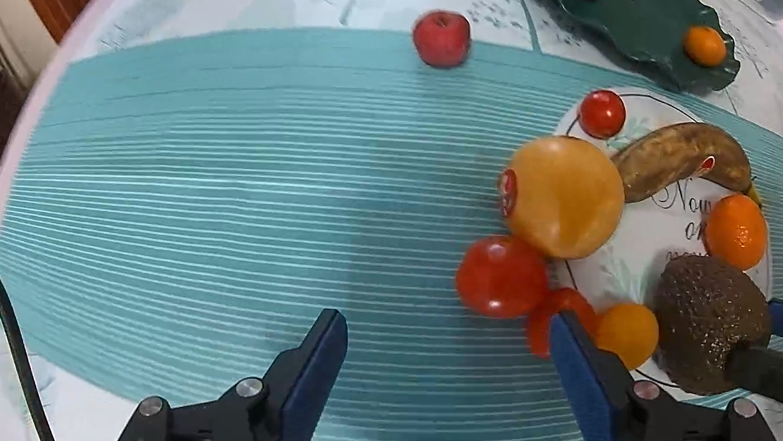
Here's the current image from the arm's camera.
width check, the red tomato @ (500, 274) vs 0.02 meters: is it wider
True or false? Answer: true
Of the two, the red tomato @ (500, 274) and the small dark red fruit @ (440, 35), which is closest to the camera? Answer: the red tomato
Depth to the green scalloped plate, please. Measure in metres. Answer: 0.259 meters
